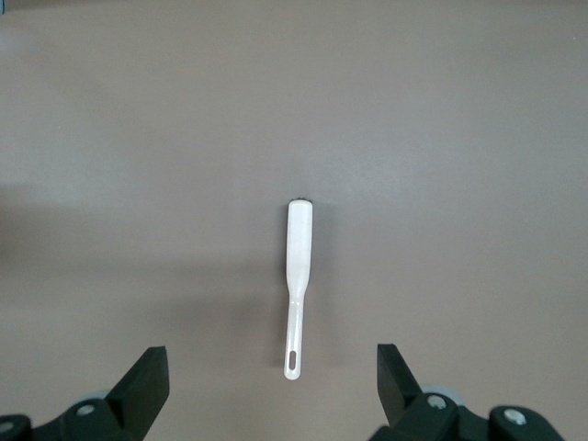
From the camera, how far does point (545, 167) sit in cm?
59.4

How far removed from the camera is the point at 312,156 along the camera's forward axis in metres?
0.61

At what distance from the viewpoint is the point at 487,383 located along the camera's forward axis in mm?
612

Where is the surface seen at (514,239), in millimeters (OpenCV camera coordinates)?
(371, 30, 600)

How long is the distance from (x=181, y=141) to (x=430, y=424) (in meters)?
0.60

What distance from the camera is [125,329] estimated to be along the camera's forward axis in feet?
2.07

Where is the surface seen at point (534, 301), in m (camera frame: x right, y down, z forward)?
(0.408, 0.137, 0.603)

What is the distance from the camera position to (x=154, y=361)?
135 millimetres

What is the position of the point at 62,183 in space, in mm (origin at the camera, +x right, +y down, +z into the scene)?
(-412, -68, 622)

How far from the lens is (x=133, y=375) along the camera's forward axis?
0.16 m

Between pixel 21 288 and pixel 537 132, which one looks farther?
pixel 21 288

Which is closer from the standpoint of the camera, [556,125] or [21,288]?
[556,125]

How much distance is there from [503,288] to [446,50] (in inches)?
16.33

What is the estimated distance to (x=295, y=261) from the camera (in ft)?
1.85

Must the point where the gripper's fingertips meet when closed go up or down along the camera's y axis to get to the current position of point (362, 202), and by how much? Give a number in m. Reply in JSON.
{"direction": "up", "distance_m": 0.093}

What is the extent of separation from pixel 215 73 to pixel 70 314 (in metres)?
0.50

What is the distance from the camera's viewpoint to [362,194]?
0.61m

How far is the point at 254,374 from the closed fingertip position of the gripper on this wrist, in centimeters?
51.0

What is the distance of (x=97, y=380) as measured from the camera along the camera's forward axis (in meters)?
0.64

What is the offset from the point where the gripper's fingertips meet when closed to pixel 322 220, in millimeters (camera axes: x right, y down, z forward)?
(56, -63, 446)

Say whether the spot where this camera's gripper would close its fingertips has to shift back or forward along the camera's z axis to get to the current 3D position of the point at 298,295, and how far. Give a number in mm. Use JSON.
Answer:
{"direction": "forward", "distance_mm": 393}

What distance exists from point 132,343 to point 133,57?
502mm

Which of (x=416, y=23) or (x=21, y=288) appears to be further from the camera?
(x=21, y=288)

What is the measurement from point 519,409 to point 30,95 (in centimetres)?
79.0

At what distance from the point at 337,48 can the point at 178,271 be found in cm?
47.1
